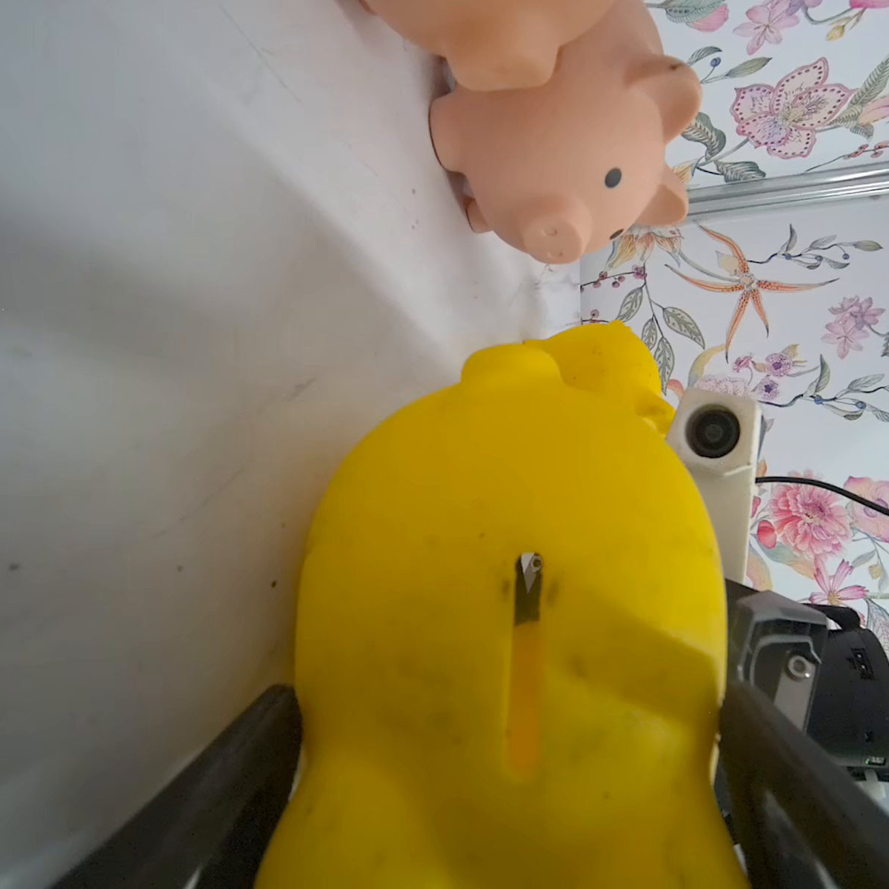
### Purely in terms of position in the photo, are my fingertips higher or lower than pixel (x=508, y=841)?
higher

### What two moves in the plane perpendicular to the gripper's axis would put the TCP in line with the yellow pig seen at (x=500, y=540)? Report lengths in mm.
left by 2, then up by 35

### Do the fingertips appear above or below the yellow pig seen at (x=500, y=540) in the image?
below

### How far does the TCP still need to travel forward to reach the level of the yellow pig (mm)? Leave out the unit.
5

